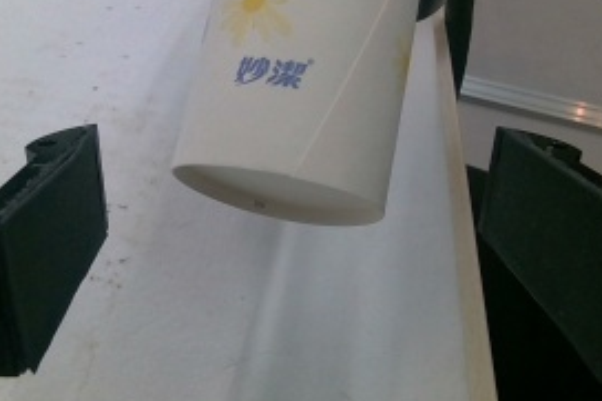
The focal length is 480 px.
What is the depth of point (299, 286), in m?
0.203
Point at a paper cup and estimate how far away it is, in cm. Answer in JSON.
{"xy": [286, 140], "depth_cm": 9.8}
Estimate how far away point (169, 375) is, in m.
0.176
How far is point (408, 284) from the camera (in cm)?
20.6
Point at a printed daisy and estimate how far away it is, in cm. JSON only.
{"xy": [251, 12], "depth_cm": 10.6}
